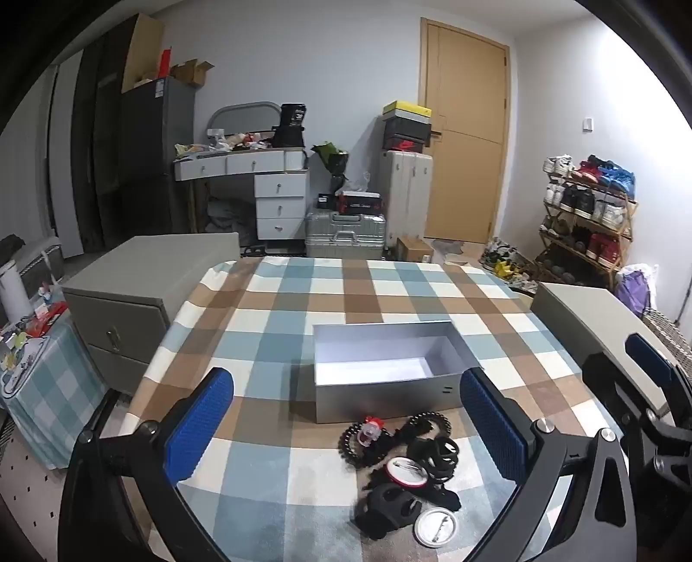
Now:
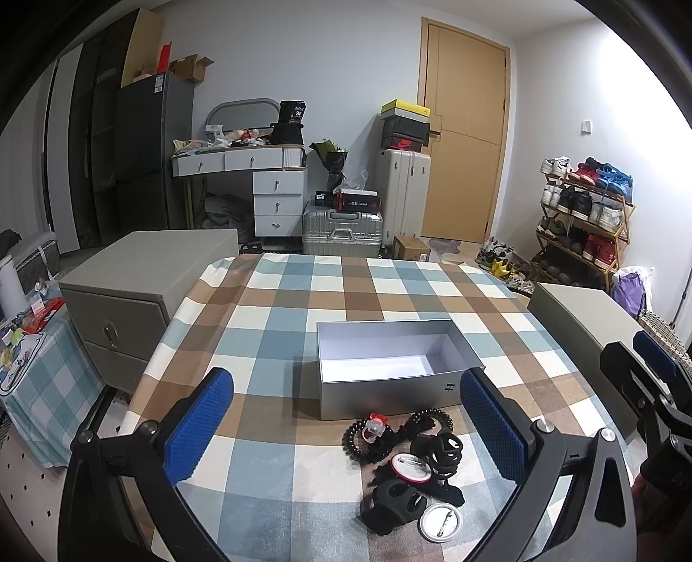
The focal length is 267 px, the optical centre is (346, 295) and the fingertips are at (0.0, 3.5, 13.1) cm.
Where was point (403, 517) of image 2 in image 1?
[396, 522]
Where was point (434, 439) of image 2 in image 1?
[431, 443]
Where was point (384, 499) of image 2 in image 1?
[378, 503]
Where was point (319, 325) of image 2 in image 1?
[316, 328]
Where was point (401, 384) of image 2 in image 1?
[398, 386]
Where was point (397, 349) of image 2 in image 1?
[396, 352]
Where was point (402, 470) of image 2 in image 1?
[397, 474]
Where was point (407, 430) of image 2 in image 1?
[403, 433]
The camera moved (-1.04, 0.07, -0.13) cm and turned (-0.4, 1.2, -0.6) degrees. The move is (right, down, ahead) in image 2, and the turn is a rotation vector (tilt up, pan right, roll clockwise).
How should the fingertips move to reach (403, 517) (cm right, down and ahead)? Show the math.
Same point in image 1: (396, 522)
Lens distortion: too large to triangulate
Depth ≈ 14.1 cm
Right of the camera ≈ 4.2 cm
Down from the camera ≈ 16.2 cm
Offset = (right, down, depth) − fingertips = (4.2, 16.2, 14.1) − (0.0, 3.5, 13.1) = (4.2, 12.7, 1.0) cm
Is that point where the fingertips would close? no
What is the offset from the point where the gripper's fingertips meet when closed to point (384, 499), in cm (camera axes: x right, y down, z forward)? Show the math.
Same point in image 1: (378, 503)
Lens distortion: too large to triangulate
Depth ≈ 16.6 cm
Right of the camera ≈ 3.0 cm
Down from the camera ≈ 16.2 cm
Offset = (right, down, depth) − fingertips = (3.0, 16.2, 16.6) − (0.0, 3.5, 13.1) = (3.0, 12.7, 3.5) cm
Is that point where the fingertips would close? no
